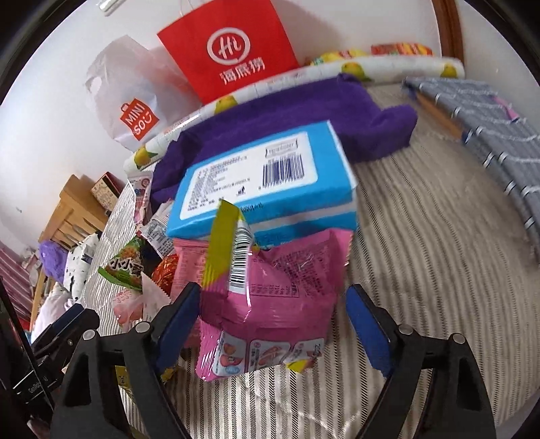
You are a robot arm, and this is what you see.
- Order the point at (439, 274) and the point at (155, 289) by distance to the camera: which is closest?
= point at (439, 274)
- distance from camera to the point at (389, 292) (millimeters)?
= 128
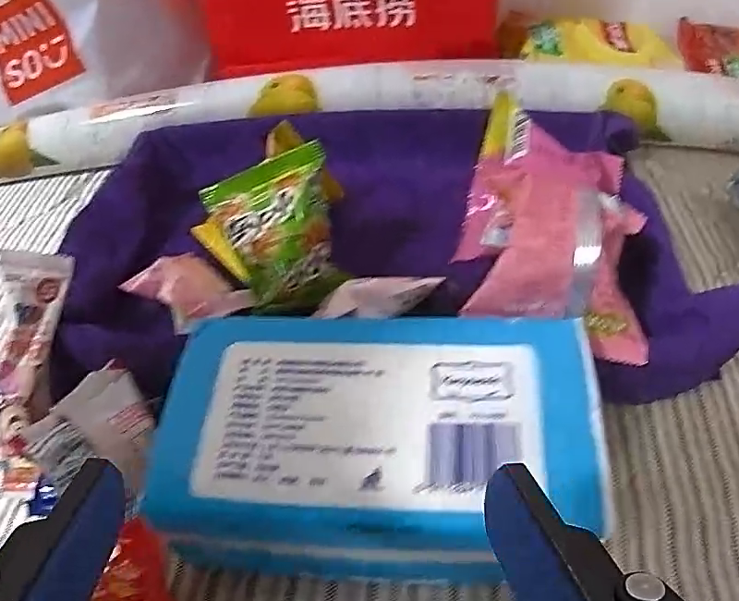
- Order the point at (6, 236) and the point at (692, 433) by distance to the camera: which is closest?
= point at (692, 433)
- distance from camera to the point at (404, 304) (millimeters)?
= 253
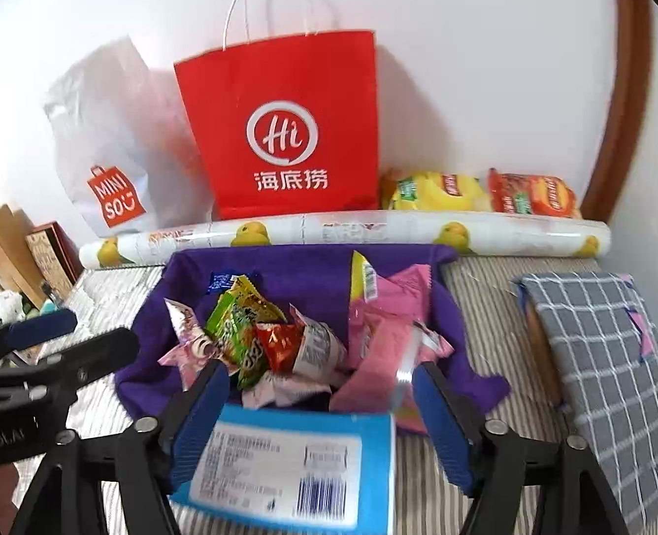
- Order the point at (190, 76) and the point at (445, 141) by distance to the camera: which is closest?
= point at (190, 76)
- distance from camera to the point at (270, 516) (millimeters)?
= 141
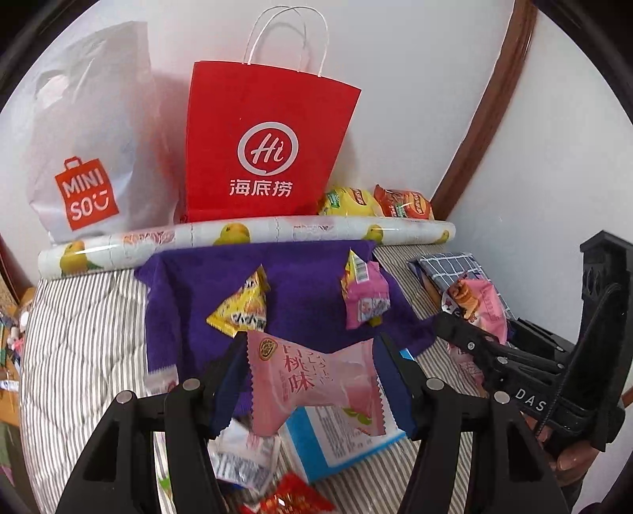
- Order the point at (351, 382) and the point at (374, 478) by distance to the camera: which is closest?
= point at (351, 382)
- distance from camera to the point at (377, 427) (millimeters)?
= 95
